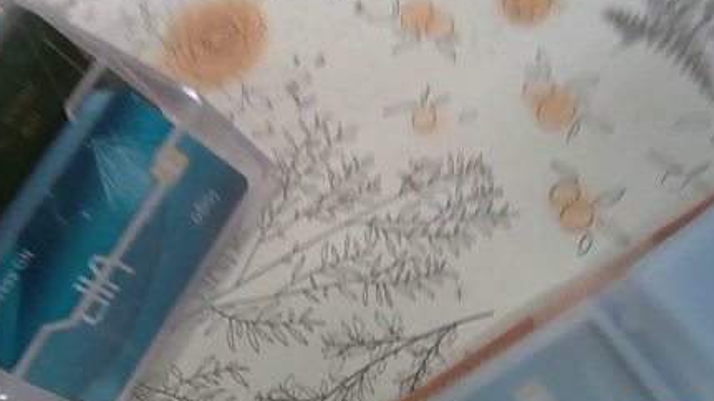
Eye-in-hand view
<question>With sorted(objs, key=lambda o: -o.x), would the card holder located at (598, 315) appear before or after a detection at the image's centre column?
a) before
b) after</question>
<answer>a</answer>
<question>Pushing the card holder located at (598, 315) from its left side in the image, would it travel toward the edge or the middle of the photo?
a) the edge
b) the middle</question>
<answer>a</answer>
